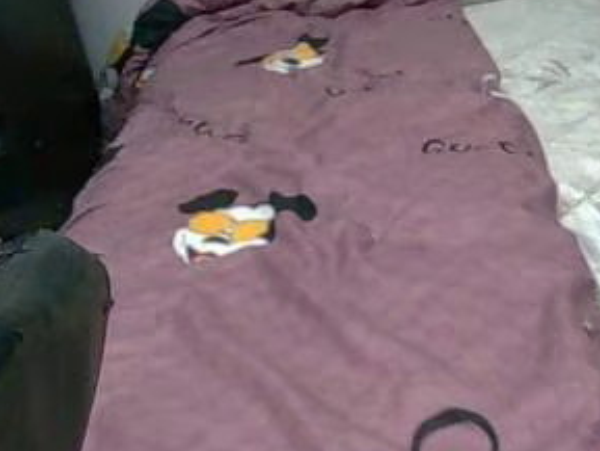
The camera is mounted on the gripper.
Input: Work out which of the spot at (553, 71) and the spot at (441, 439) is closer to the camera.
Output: The spot at (441, 439)
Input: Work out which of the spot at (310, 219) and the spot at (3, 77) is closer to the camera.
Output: The spot at (310, 219)
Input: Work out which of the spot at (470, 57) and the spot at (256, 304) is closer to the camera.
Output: The spot at (256, 304)
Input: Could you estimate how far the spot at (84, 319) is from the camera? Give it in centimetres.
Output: 9.1 cm
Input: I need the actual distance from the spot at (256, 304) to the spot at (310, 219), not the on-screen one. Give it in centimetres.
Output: 12.8 cm
